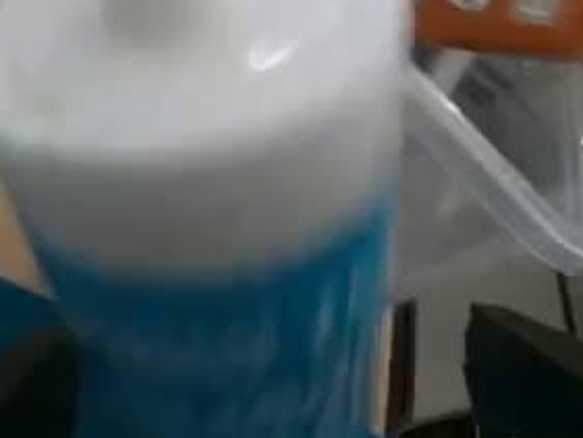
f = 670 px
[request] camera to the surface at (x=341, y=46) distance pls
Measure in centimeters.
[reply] 7.1 centimeters
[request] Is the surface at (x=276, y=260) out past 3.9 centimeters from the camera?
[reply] Yes
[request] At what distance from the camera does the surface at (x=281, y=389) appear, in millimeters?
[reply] 89 millimeters
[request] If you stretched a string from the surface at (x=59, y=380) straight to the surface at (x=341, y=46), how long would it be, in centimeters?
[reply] 5.8 centimeters
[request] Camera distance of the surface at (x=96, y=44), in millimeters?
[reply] 70 millimeters
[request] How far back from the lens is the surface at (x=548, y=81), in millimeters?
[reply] 295 millimeters
